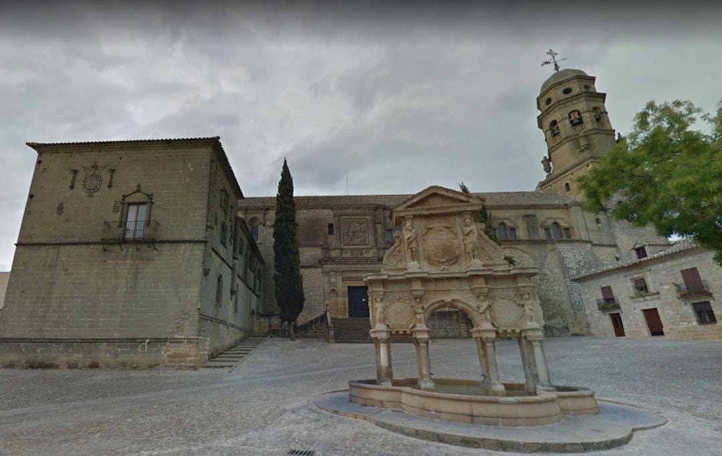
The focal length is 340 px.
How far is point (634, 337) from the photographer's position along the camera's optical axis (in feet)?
75.3

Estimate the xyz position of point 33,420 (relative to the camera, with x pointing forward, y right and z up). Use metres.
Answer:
(6.53, -6.24, -3.67)

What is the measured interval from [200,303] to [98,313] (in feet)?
13.7

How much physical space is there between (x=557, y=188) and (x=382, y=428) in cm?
3747

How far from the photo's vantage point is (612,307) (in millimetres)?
24844

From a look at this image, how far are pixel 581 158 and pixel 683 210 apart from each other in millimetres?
27177

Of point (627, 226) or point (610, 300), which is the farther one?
point (627, 226)

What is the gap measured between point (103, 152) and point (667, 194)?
2253cm

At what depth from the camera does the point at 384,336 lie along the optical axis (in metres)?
7.57

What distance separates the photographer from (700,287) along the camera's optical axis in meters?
19.5

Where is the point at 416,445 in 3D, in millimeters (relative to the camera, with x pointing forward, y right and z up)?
(4738, 761, -3004)

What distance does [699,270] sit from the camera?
19.7 metres

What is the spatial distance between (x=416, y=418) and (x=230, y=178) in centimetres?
1711

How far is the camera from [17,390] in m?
9.63

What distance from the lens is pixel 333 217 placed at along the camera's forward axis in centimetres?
3058

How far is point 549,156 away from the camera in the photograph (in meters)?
37.8

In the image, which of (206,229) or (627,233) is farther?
(627,233)

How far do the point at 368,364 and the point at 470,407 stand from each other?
28.9 feet

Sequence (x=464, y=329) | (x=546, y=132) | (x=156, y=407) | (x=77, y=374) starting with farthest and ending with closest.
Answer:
(x=546, y=132) → (x=464, y=329) → (x=77, y=374) → (x=156, y=407)

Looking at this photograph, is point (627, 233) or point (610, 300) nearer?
point (610, 300)

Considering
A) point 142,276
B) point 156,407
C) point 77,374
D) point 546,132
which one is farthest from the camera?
point 546,132

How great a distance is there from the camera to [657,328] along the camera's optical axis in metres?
21.9

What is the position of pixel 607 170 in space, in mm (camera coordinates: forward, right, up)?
(12562, 9016, 2092)
